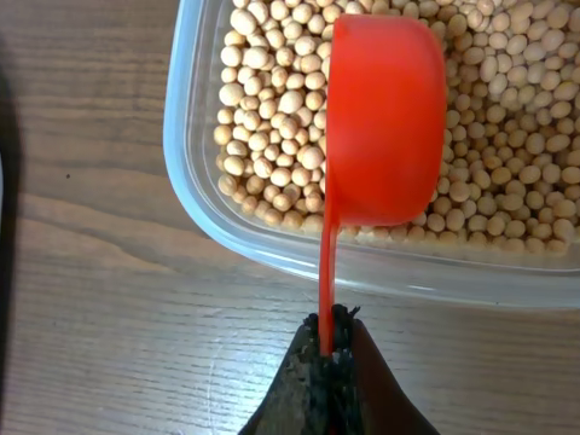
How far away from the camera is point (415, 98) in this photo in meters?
0.100

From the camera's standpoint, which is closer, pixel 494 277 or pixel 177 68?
pixel 494 277

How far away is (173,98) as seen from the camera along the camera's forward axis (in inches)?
5.06

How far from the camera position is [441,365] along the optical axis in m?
0.177

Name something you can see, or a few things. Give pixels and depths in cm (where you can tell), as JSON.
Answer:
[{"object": "clear plastic tub", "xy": [203, 218]}, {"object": "red scoop", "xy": [382, 122], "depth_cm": 10.0}]

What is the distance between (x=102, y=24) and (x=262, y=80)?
0.139 meters

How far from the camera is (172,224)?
0.692ft

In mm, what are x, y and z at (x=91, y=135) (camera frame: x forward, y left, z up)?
(224, 109, 45)

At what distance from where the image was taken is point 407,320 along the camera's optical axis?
0.592 feet

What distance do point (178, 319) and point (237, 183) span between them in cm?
10.5

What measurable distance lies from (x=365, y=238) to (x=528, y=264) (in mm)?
55

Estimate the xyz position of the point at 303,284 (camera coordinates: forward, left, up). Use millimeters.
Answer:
(194, -7, -33)

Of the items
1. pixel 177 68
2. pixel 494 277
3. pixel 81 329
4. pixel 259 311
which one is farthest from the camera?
pixel 81 329

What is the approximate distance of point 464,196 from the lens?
135mm

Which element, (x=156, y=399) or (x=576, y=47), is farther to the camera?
(x=156, y=399)

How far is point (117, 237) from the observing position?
0.219m

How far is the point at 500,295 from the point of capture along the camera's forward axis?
0.349 feet
